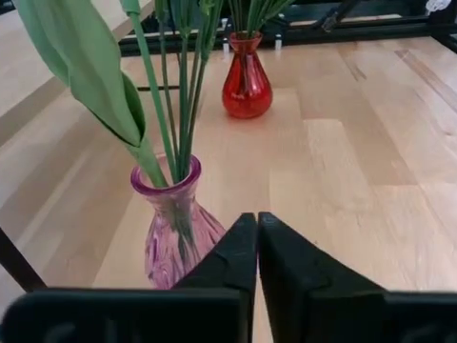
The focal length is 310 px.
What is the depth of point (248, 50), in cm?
38.2
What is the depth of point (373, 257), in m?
0.240
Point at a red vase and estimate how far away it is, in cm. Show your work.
Location: (247, 90)
Edges: (247, 39), (247, 118)
Apparent size = 118 − 39 = 79 px
Real size ≈ 9.8 cm
Depth = focal length × real size / apparent size = 310 × 9.8 / 79 = 38.5 cm
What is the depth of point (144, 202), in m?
0.315
